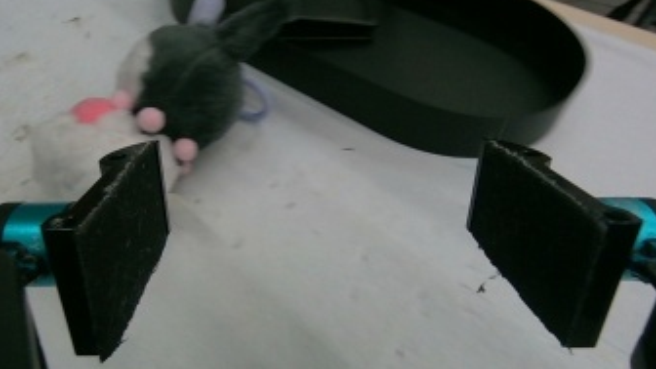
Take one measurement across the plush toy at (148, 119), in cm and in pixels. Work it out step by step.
Real size: about 13.3 cm
Opposite edges: (53, 194), (296, 4)
Size in pixels = sqrt((296 - 53)^2 + (194 - 4)^2) = 308 px
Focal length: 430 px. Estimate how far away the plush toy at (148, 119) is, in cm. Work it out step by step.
Distance = focal length * real size / size in pixels = 430 * 13.3 / 308 = 18.6 cm
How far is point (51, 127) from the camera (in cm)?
17.0
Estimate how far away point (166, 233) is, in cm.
11.1
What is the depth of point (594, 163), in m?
0.23
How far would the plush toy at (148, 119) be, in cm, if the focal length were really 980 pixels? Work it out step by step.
Distance = focal length * real size / size in pixels = 980 * 13.3 / 308 = 42.3 cm
